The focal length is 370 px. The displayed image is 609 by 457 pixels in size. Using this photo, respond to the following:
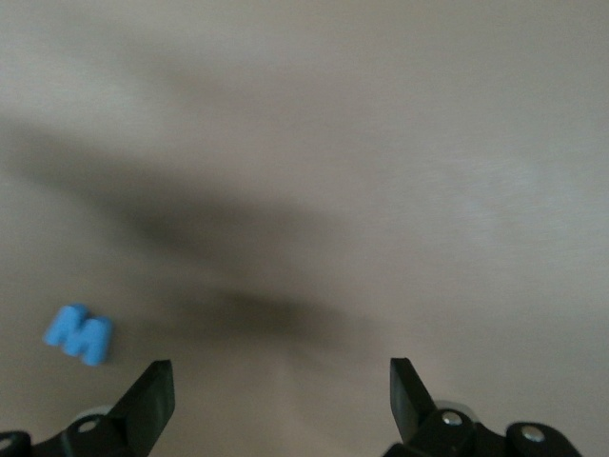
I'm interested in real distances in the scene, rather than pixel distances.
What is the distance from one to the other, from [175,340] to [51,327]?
8.5 centimetres

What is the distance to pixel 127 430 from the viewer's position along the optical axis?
0.112 metres

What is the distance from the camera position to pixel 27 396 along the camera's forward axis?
258mm

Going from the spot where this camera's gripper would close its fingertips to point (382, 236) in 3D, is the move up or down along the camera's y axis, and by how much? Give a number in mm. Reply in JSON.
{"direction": "up", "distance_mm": 56}

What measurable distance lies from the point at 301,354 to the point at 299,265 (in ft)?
0.188

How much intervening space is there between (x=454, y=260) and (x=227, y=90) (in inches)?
6.80

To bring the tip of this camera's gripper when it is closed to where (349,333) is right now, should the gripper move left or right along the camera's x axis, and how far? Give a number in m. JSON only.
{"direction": "right", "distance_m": 0.037}

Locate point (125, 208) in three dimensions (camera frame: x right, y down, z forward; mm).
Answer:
(-120, -14, 241)

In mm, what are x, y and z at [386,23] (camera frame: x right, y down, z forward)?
(47, -122, 215)

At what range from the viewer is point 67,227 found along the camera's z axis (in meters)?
0.247

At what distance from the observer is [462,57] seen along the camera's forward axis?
0.694ft

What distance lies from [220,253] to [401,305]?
0.384 feet

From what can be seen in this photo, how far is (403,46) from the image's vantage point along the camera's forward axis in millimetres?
215

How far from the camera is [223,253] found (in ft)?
0.771

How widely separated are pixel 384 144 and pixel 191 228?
13.2cm

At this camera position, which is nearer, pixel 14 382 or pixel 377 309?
pixel 377 309

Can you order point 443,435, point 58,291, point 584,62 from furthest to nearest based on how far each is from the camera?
point 58,291
point 584,62
point 443,435

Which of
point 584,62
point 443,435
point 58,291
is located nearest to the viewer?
point 443,435

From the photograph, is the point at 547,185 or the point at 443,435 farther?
the point at 547,185

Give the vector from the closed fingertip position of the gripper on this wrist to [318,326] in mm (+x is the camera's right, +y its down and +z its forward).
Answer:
(18, 0, 67)

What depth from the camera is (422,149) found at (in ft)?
0.712

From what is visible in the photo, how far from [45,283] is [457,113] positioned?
0.952 feet

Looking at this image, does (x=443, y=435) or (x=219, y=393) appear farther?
(x=219, y=393)

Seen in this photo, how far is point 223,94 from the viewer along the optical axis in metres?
0.229

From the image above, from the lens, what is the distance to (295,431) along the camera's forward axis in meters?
0.237

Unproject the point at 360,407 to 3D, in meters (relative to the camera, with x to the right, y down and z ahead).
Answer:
(0.034, 0.111, 0.231)

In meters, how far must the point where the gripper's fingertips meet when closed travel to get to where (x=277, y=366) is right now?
0.077
